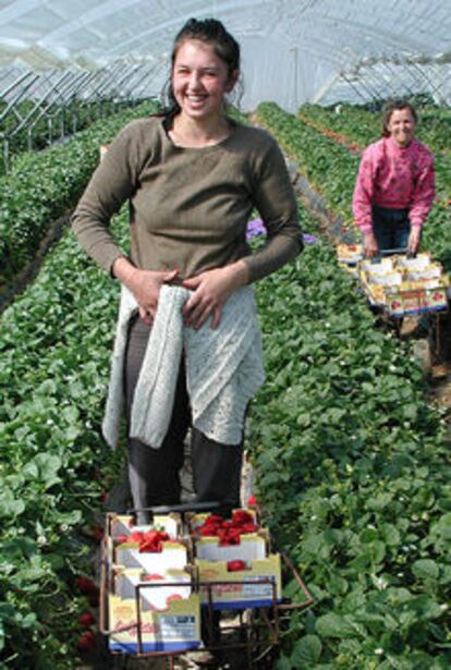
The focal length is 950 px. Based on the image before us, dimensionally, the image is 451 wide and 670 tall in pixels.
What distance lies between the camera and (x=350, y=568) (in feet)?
9.53

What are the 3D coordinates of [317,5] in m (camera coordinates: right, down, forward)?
(2.17, -7.74, 22.44)

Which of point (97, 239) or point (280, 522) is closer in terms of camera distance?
point (97, 239)

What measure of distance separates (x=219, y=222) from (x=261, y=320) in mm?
3213

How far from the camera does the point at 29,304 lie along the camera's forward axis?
5875 millimetres

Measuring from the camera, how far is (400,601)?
8.33 ft

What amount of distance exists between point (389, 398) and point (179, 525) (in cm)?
176

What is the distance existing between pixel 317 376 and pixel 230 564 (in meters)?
2.06

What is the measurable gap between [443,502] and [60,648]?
1313mm

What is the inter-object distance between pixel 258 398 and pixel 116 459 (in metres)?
0.78

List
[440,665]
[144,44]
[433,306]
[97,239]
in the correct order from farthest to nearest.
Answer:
1. [144,44]
2. [433,306]
3. [97,239]
4. [440,665]

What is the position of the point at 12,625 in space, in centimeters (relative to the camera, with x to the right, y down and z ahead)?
(-57, 78, 257)

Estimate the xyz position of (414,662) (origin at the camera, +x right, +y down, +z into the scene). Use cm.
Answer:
(46, 80, 234)

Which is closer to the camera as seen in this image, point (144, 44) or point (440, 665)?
point (440, 665)

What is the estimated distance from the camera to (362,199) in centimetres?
607

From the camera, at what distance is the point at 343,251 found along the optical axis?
7.05m

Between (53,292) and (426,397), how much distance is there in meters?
2.44

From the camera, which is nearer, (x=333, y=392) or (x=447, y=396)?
(x=333, y=392)

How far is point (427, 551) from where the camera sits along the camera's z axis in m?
3.04

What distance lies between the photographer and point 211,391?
277 cm

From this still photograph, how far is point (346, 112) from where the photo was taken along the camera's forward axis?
2795 centimetres

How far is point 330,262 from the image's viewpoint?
7383mm

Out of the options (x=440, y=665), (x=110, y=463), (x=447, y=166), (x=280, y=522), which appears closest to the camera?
(x=440, y=665)
